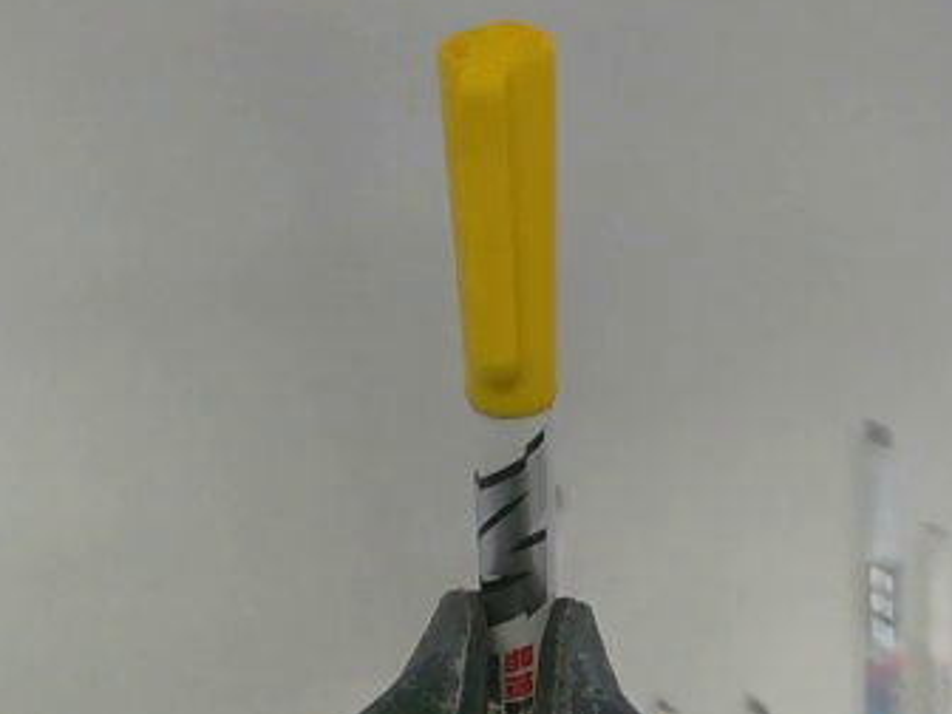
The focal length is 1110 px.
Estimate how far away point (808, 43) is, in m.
0.355
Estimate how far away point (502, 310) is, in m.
0.123
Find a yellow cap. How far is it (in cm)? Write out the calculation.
Location: (494, 66)
Edge pixels: (497, 24), (497, 415)
Size in the image = 415 - 24 = 391 px
True size ≈ 4.2 cm
Distance from the camera = focal length · true size / size in the image = 1110 · 4.2 / 391 = 11.9 cm
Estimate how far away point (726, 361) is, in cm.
32.2
